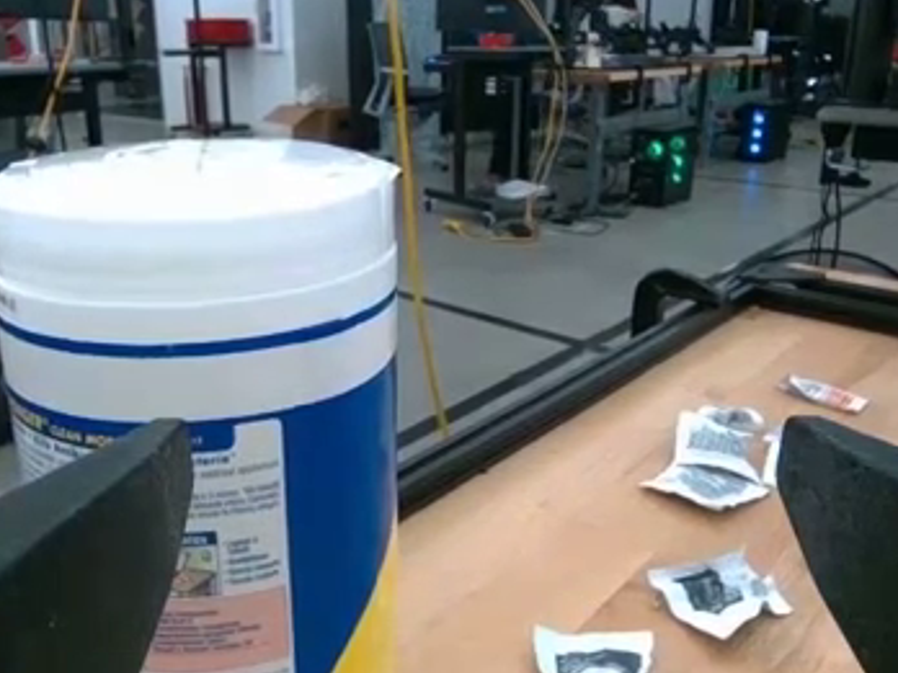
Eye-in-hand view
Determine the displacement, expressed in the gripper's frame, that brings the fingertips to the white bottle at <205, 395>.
0.054 m to the left, 0.027 m down, 0.069 m forward

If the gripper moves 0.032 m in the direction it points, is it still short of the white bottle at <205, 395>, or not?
yep

